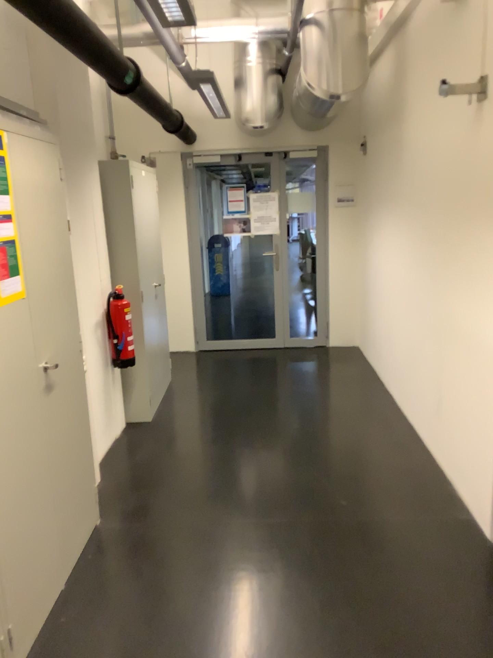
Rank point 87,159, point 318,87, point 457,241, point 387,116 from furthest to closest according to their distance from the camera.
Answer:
point 387,116 > point 318,87 > point 87,159 > point 457,241

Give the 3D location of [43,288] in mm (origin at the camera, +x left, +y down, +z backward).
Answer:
(813, -136, -2189)

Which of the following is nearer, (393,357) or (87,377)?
(87,377)

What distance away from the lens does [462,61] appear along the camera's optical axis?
2592 mm

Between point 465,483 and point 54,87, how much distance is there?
2922mm

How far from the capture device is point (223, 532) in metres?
2.65

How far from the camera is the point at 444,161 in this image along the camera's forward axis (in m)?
2.92

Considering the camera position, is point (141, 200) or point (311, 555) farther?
point (141, 200)

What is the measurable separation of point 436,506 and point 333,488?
538 mm

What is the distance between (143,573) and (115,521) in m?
0.48

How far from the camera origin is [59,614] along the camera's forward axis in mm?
2158

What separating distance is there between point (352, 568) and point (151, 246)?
102 inches

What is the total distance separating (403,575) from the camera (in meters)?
2.29

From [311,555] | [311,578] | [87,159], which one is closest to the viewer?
[311,578]

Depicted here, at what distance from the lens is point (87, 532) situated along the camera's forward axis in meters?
2.67

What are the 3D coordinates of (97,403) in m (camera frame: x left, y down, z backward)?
(0.93, 0.52, -3.43)

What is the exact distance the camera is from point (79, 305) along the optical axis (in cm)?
329

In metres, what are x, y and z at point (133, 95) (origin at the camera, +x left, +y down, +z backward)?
(0.59, -1.19, -2.86)

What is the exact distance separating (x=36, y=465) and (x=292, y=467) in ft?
5.41

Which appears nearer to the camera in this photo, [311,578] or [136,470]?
[311,578]

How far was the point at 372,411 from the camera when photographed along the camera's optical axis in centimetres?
410

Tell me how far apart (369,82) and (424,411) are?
280cm

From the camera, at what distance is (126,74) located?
2658 millimetres
